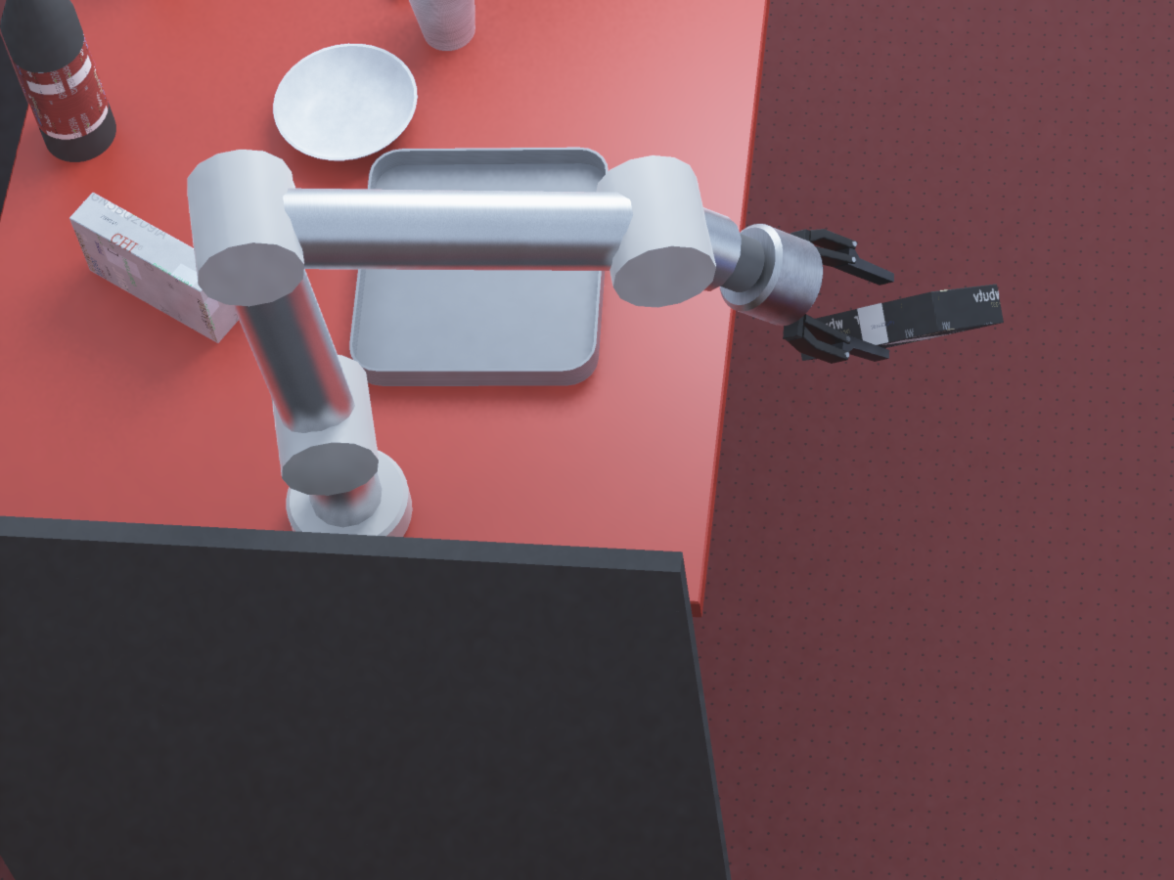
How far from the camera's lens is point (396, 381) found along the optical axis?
10.716 feet

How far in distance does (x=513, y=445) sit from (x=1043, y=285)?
132.0 centimetres

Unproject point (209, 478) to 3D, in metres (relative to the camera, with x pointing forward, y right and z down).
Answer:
(3.238, -0.363, 0.037)

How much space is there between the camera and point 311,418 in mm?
2990

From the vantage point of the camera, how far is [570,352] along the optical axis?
3.270 metres

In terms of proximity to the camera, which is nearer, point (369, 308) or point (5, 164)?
point (369, 308)

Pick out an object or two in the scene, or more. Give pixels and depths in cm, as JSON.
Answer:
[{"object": "bowl", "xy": [344, 102], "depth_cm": 345.7}, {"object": "tray", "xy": [480, 305], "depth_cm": 330.9}]

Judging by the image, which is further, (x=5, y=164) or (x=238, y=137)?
(x=5, y=164)

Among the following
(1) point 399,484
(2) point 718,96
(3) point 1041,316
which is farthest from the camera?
(3) point 1041,316

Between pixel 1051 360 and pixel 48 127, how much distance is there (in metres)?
1.453

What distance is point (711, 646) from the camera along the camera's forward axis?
4120 mm

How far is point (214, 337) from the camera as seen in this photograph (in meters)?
3.312

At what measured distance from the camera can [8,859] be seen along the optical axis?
11.718 ft

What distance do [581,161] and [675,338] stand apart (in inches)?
9.21

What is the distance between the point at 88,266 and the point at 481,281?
15.75 inches

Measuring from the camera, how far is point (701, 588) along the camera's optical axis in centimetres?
312.7

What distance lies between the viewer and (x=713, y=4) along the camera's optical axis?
3481 millimetres

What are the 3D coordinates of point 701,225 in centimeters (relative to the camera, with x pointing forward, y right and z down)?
(285.3, 9.8, -18.2)
